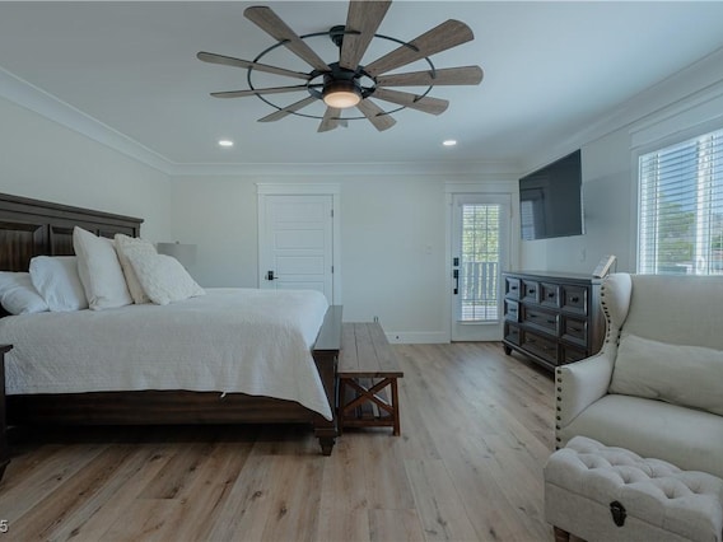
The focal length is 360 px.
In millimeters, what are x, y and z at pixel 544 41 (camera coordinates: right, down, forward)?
(1025, -1296, 2098)

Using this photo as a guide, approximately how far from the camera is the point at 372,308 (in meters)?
4.94

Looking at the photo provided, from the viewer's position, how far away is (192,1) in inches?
66.3

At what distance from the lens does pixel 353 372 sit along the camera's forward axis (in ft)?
7.48

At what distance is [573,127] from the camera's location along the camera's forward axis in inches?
144

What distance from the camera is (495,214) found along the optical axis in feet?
16.5

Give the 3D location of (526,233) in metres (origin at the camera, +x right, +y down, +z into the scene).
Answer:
(1.94, -0.44, 4.39)

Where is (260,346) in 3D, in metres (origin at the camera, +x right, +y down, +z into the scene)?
(-0.60, 0.44, 2.10)

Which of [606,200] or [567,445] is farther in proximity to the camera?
[606,200]

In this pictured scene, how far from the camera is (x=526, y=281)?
400 cm

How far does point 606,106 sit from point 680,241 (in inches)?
48.6

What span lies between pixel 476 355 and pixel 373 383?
190 cm

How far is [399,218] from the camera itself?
16.1ft

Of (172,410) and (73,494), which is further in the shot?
(172,410)

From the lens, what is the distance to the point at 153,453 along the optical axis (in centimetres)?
214

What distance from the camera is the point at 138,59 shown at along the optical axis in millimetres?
2153

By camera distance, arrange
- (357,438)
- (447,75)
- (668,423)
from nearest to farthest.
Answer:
(668,423), (447,75), (357,438)

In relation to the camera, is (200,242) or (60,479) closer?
(60,479)

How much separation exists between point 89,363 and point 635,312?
314 centimetres

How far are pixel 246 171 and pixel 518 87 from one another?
11.1 ft

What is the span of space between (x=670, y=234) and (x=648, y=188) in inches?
17.0

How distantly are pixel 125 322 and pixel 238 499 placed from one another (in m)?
1.20

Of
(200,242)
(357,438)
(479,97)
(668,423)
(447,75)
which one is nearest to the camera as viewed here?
(668,423)
